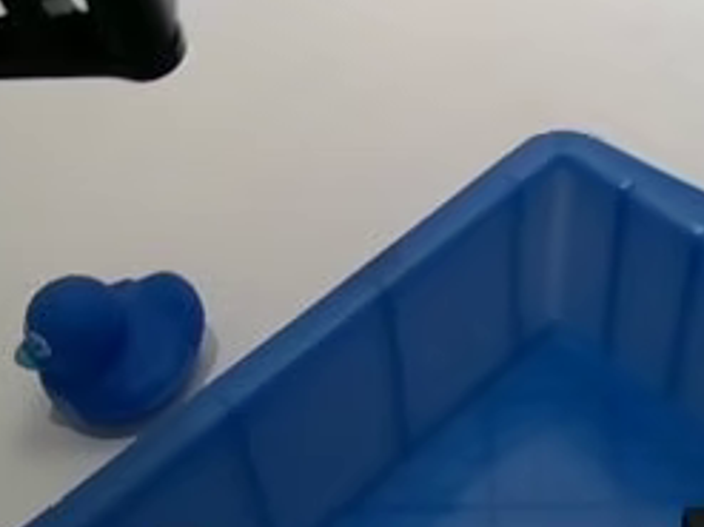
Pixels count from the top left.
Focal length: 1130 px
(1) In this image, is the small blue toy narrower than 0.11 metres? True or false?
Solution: True.
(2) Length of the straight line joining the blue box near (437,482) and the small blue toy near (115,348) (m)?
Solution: 0.097 metres.
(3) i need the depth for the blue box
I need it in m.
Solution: 0.307 metres.
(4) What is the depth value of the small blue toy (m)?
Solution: 0.314 metres.
